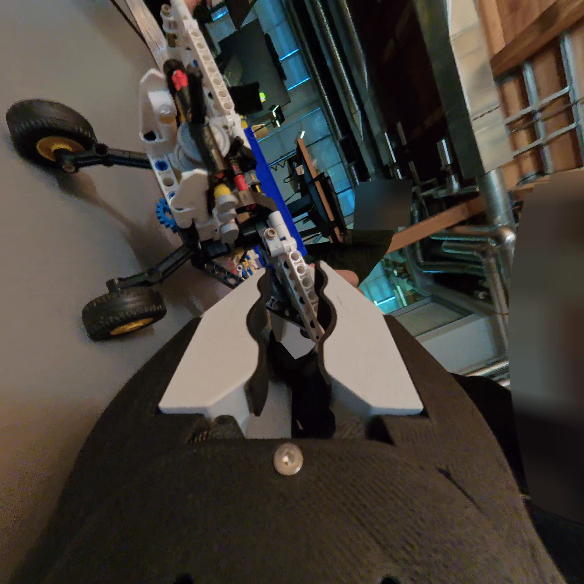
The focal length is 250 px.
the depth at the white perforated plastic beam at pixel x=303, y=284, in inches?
About 5.4 in
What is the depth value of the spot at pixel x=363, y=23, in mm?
About 3932 mm
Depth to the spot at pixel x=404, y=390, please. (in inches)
About 2.7 in
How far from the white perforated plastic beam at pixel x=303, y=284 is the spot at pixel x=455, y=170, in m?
About 3.539 m
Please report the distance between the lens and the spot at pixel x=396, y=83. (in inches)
About 151.9 in
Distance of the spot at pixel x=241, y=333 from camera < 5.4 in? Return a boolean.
True
